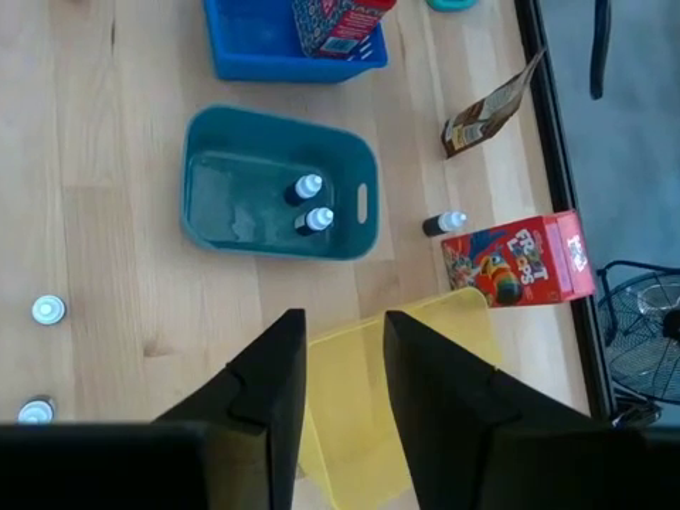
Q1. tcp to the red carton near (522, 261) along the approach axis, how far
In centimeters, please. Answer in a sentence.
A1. The forward offset of the red carton near (522, 261) from the gripper's fingertips along the gripper's axis is 26.4 centimeters.

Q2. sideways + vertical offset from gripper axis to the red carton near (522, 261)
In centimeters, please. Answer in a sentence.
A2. In the tool frame, pointing the fingers straight at the red carton near (522, 261) calls for a shift of 17.0 centimeters right and 8.7 centimeters down.

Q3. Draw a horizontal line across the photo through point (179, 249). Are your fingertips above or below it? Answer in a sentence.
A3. The fingertips appear below point (179, 249) in the photo.

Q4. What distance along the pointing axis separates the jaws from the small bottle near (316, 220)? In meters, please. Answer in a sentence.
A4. The small bottle near (316, 220) lies ahead of the gripper tips, along the gripper axis, by 0.261 meters.

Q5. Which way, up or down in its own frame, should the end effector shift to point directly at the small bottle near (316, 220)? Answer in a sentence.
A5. In the gripper's frame, the vertical direction toward the small bottle near (316, 220) is down.

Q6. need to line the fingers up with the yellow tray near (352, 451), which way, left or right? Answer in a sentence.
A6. Compared with the jaws, the yellow tray near (352, 451) is off to the right.

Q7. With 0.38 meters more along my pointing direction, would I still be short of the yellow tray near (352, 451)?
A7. No

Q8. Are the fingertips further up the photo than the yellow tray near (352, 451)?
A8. Yes.

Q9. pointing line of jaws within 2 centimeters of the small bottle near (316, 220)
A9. No

